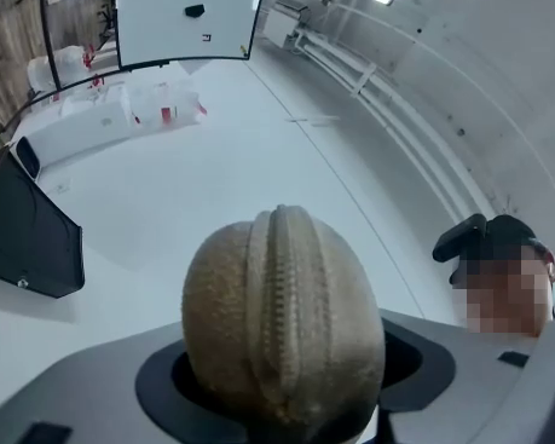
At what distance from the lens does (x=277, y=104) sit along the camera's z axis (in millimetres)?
1604

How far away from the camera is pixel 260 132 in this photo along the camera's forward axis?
1.332m

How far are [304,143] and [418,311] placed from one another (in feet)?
5.112

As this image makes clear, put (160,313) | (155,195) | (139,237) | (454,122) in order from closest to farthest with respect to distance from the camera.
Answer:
(160,313) < (139,237) < (155,195) < (454,122)

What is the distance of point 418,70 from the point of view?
1.435 meters

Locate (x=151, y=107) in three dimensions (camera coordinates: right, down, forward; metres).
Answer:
(-0.823, -0.730, 0.954)

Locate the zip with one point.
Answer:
(273,304)

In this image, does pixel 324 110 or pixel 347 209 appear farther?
pixel 324 110

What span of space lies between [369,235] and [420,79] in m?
2.143

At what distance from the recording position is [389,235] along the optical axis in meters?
1.226

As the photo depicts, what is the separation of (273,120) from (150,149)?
98.4 cm

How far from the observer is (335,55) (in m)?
1.479

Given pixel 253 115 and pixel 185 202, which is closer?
pixel 185 202

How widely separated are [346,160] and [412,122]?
0.661 m

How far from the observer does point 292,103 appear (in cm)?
169.8

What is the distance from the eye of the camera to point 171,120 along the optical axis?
108.8 centimetres

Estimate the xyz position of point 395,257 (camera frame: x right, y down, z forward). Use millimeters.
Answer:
(849, 257, 1145)

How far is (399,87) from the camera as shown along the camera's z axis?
1.601 metres
